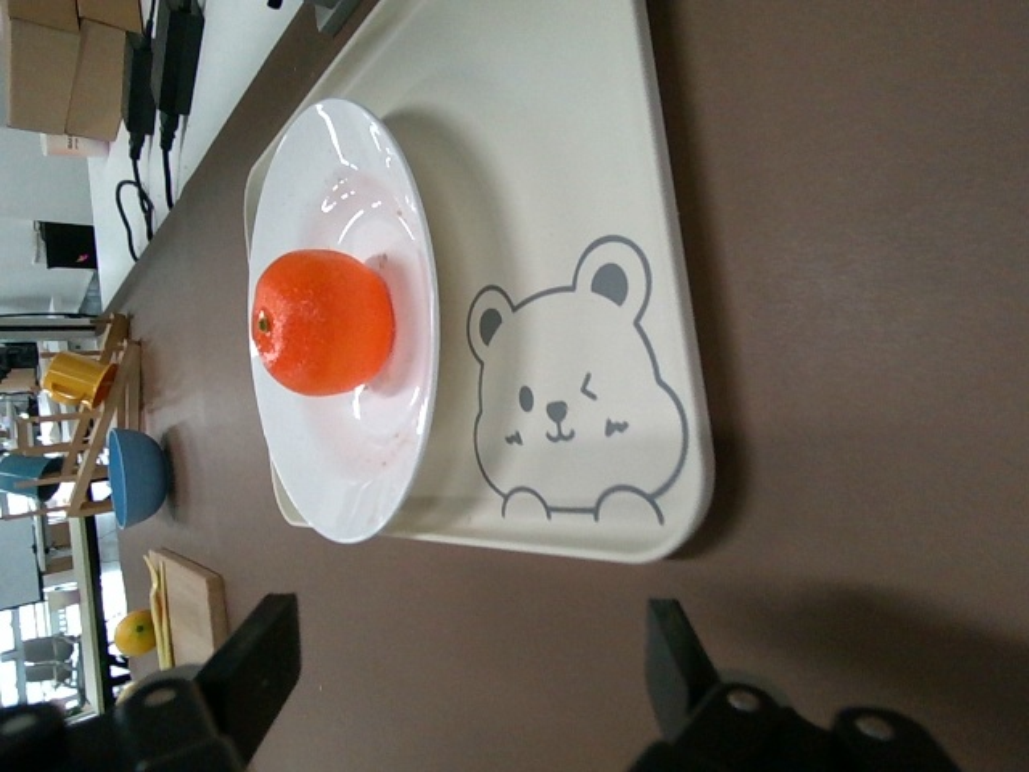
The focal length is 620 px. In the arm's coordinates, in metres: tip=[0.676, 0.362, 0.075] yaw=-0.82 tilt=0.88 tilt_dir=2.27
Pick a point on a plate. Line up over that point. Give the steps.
Plate: at (338, 192)
Spot straight below the gripper: (642, 555)
Gap right in the image ~ -0.208 m
Gap up in the image ~ 0.156 m
Image right, in the arm's axes = (cos(yaw), sin(yaw)) = (cos(-0.82), sin(-0.82)) = (0.682, -0.731)
Image up, in the arm's axes = (-sin(yaw), cos(yaw)) = (0.731, 0.682)
Move = gap right * image right + gap up * image up = -0.208 * (0.682, -0.731) + 0.156 * (0.731, 0.682) = (-0.028, 0.258) m
New position = tip + move = (0.676, 0.362) + (-0.028, 0.258) = (0.648, 0.620) m
Length of the move = sqrt((-0.028)**2 + 0.258**2) = 0.260 m
Lined up already (within 0.02 m)? 0.260 >= 0.02, so no
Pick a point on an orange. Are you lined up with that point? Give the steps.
Orange: at (323, 309)
Spot straight below the gripper: (642, 555)
Gap right in the image ~ -0.157 m
Gap up in the image ~ 0.088 m
Image right, in the arm's axes = (cos(yaw), sin(yaw)) = (cos(-0.82), sin(-0.82)) = (0.682, -0.731)
Image up, in the arm's axes = (-sin(yaw), cos(yaw)) = (0.731, 0.682)
Move = gap right * image right + gap up * image up = -0.157 * (0.682, -0.731) + 0.088 * (0.731, 0.682) = (-0.043, 0.175) m
New position = tip + move = (0.676, 0.362) + (-0.043, 0.175) = (0.633, 0.537) m
Length of the move = sqrt((-0.043)**2 + 0.175**2) = 0.180 m
Lined up (within 0.02 m)? 0.180 >= 0.02, so no
